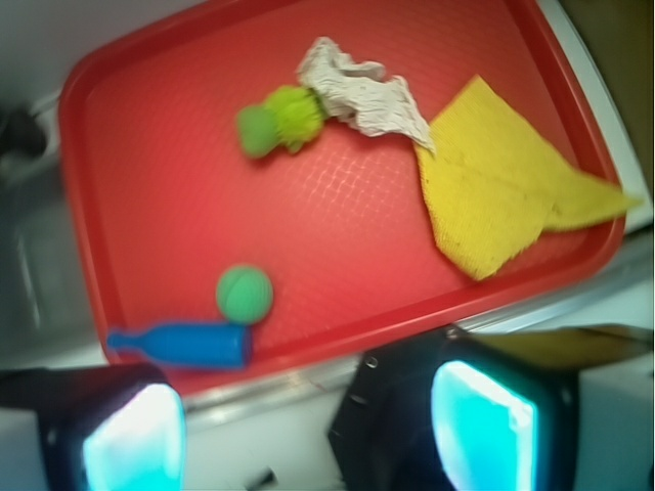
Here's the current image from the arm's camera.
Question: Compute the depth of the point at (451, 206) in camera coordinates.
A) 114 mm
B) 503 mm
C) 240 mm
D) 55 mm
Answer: C

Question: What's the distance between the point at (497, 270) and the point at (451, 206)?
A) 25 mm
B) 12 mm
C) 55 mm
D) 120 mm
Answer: C

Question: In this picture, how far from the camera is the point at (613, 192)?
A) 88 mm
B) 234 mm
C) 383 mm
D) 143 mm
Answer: B

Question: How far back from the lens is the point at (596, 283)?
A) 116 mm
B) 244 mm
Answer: B

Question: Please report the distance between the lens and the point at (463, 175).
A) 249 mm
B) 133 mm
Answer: A

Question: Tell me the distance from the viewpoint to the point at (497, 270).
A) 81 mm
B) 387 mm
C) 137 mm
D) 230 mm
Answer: D

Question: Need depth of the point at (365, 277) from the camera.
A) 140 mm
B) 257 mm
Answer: B

